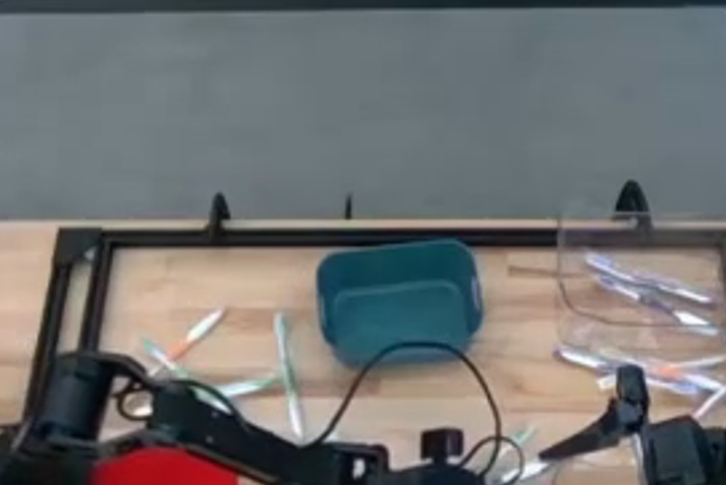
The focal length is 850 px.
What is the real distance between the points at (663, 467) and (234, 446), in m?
0.36
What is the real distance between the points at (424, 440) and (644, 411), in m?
0.31
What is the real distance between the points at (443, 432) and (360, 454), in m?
0.13
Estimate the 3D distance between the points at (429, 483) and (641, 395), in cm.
22.3
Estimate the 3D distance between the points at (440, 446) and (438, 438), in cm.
1.0
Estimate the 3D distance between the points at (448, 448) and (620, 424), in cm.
27.7
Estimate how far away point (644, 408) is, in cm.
71.5
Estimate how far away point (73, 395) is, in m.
0.70
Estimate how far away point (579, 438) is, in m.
0.71
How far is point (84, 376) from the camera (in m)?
0.71
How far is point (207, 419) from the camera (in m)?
0.73
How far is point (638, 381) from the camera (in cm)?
70.2
